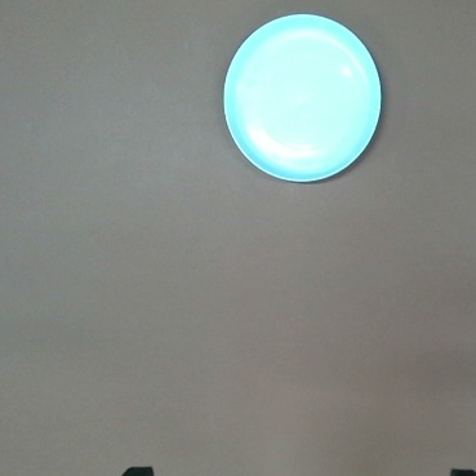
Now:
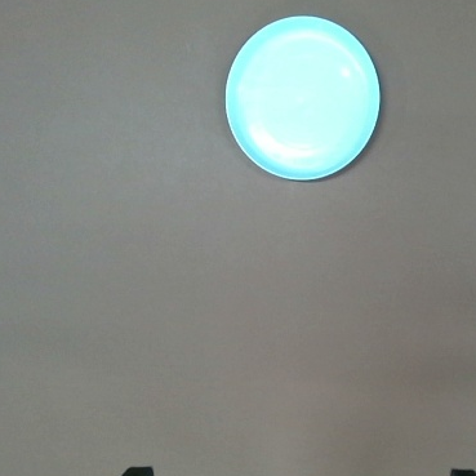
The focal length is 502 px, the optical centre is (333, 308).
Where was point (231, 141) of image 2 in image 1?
[229, 141]
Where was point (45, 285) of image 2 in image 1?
[41, 286]
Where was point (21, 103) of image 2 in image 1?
[16, 101]
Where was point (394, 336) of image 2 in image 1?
[394, 340]
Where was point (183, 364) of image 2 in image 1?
[180, 367]
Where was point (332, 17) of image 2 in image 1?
[332, 15]
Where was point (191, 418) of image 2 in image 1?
[188, 422]
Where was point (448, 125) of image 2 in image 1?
[450, 127]
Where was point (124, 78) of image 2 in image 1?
[121, 76]
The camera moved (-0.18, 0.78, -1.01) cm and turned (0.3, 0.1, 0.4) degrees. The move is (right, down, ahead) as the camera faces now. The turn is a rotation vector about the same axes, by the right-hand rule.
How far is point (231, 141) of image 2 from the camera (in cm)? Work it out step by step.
Same point in image 1: (229, 141)
Lens distortion: small
Without the rotation = (229, 141) rotated by (-0.3, -0.1, -0.4) degrees = (227, 145)
Parallax in x = 227 - 231 = -4 px, too small to triangulate
Depth ≈ 62.6 cm
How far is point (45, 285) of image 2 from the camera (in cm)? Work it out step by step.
Same point in image 1: (41, 286)
Lens distortion: small
Without the rotation = (41, 286) rotated by (-0.3, -0.1, -0.4) degrees = (40, 291)
Parallax in y = 291 - 285 = 6 px, too small to triangulate
Depth ≈ 68.2 cm
